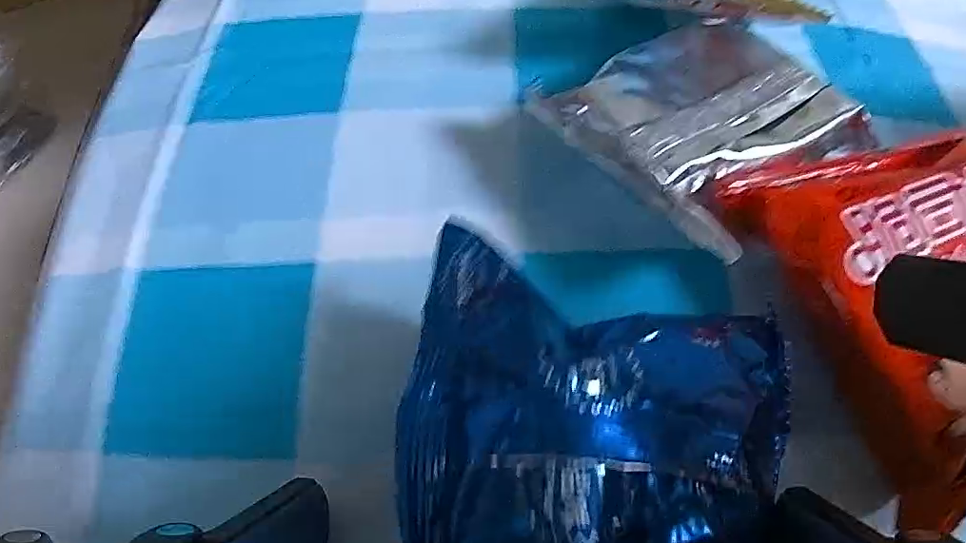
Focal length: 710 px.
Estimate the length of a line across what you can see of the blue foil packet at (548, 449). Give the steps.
Actual size ≈ 6.9 cm
Edges: (397, 444), (782, 459)
Apparent size = √((782 − 397)² + (459 − 444)²) = 385 px
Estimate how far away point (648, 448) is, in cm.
11.7
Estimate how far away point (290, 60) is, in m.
0.218
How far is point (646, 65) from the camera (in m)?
0.183
